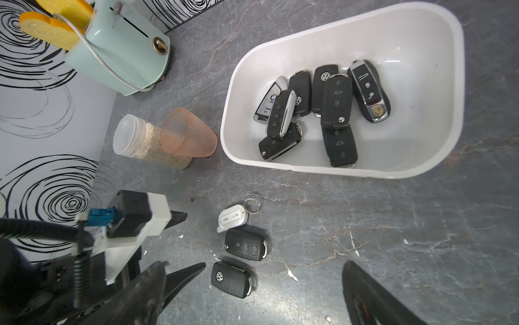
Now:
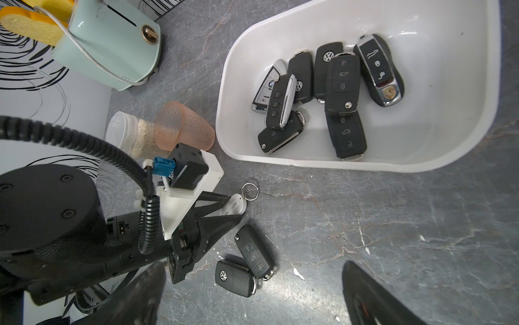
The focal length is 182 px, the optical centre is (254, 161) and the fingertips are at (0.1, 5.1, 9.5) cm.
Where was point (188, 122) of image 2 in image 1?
[194, 128]
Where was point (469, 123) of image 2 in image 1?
[441, 139]
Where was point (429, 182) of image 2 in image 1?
[411, 191]
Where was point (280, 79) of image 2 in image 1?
[281, 93]
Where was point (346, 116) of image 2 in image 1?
[339, 129]
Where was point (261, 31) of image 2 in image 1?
[266, 51]
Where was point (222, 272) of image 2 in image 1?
[218, 273]
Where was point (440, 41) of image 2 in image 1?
[420, 70]
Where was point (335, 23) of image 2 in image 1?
[331, 48]
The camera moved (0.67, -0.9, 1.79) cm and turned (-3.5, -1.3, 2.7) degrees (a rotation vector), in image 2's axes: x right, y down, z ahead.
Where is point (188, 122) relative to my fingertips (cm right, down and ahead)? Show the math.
Match in image 1: (194, 128)
Lens distortion: small
Corrected for the turn = (194, 128) rotated by (3.5, 1.3, -2.7) degrees = (196, 119)
Disparity in x = 196 - 188 = 8 px, too small to triangulate
Depth by eye ~ 27.3 cm
Right of the camera ~ -9.8 cm
Down from the camera ~ -5.5 cm
From the fingertips = (right, down, depth) - fingertips = (-9.8, -5.5, 27.3) - (0.1, 5.1, 9.5) = (-9.9, -10.6, 17.8) cm
If I closed now, would that point be between the fingertips? no
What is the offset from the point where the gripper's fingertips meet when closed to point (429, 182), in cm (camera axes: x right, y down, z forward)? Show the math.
Match in image 1: (411, 191)
Lens distortion: small, but non-square pixels can throw off triangulation
Depth by eye ~ 17.4 cm
Right of the camera = (x - centre x) * depth / focal length = (429 - 254) * 17.4 / 182 = 16.7 cm
Down from the camera = (y - centre y) * depth / focal length = (182 - 161) * 17.4 / 182 = 2.0 cm
From the fingertips = (right, down, depth) - fingertips = (16.7, 2.0, 17.4) - (0.1, 5.1, 9.5) = (16.6, -3.1, 7.9) cm
If I closed now, would that point be between the fingertips? no
